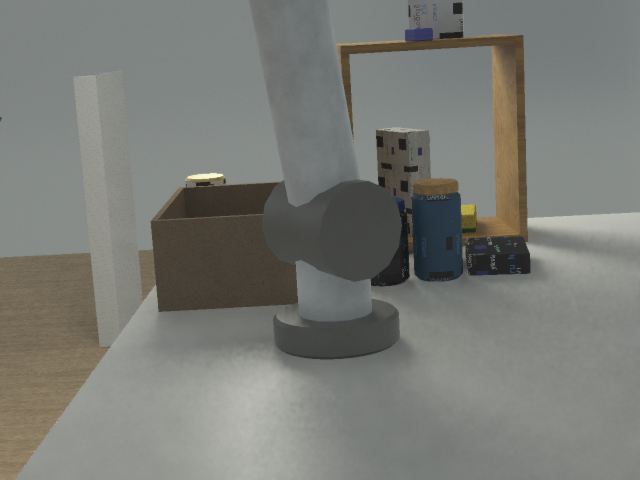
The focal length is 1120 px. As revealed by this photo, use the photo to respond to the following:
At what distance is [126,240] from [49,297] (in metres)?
0.910

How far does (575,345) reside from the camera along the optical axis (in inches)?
47.36

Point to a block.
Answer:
[418,34]

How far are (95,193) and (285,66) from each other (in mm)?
3274

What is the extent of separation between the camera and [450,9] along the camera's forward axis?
1.770 m

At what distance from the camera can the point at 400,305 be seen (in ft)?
4.636

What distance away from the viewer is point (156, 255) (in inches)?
56.58

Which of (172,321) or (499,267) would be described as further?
(499,267)

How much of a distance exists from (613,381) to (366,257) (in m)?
0.290

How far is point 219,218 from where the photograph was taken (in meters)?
1.428

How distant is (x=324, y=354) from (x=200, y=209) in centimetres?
58.0

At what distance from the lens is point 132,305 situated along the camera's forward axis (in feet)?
15.425

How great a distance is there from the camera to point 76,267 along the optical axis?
6.022 metres

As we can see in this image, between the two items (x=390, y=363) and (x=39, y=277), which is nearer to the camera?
(x=390, y=363)

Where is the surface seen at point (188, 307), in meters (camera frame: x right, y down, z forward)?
(-0.171, 0.088, 1.450)

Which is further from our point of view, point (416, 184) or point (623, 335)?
point (416, 184)

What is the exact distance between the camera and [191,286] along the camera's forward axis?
4.741ft

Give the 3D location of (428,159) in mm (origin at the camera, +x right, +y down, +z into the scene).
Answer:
(173, -128, 1777)
